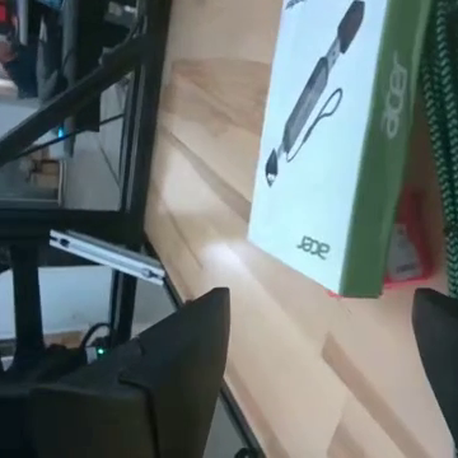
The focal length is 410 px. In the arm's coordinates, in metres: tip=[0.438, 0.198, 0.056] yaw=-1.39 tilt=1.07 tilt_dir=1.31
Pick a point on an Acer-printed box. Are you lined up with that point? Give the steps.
Acer-printed box: pixel (337, 126)
Where the gripper would land if it went straight down: (387, 296)
Offset right in the picture ≈ -0.014 m
Offset up in the picture ≈ 0.052 m
Picture right, in the arm's axes = (cos(yaw), sin(yaw)) = (cos(-1.39), sin(-1.39)) = (0.180, -0.984)
Picture up, in the arm's axes = (-sin(yaw), cos(yaw)) = (0.984, 0.180)
Move = offset right × picture right + offset up × picture up = -0.014 × (0.180, -0.984) + 0.052 × (0.984, 0.180) = (0.049, 0.023) m
New position = tip + move = (0.438, 0.198) + (0.049, 0.023) = (0.487, 0.221) m
Distance to move = √(0.049² + 0.023²) = 0.054 m
Lined up (within 0.02 m)? 0.054 ≥ 0.02, so no
